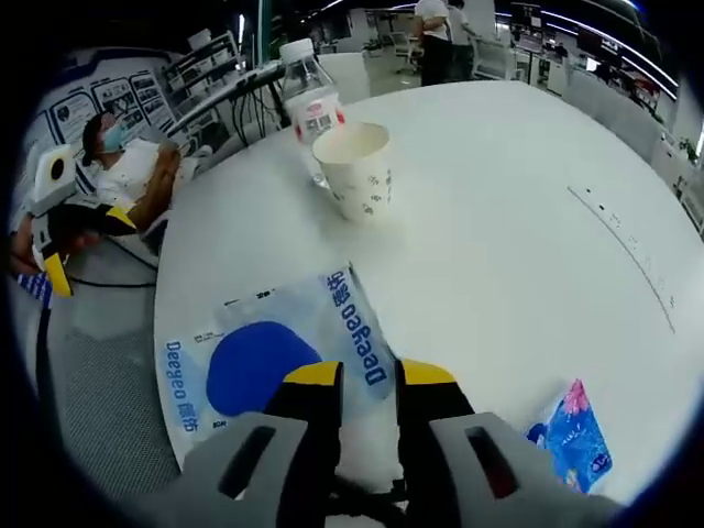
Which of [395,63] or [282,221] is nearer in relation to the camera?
[282,221]

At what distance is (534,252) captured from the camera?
0.18m

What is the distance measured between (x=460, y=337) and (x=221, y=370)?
0.612ft

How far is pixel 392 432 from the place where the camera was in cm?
12.2

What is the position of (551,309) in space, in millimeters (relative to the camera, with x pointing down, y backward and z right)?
(43, -144, 159)

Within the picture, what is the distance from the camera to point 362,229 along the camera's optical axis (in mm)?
224

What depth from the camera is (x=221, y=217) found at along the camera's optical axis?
0.28 meters

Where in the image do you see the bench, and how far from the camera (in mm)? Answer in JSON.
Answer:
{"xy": [494, 252], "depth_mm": 185}

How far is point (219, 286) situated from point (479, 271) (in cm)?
25.5

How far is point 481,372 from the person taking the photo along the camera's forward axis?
13.4 centimetres

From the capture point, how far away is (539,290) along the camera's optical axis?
0.16m

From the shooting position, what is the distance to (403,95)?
0.45 meters

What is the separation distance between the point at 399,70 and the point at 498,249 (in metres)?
4.88

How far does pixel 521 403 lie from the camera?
11.2 cm

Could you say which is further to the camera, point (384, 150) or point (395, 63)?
point (395, 63)

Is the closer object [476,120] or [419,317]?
[419,317]

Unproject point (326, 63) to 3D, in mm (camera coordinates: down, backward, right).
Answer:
(-1512, -1321, -283)

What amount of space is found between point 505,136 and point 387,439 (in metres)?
0.43
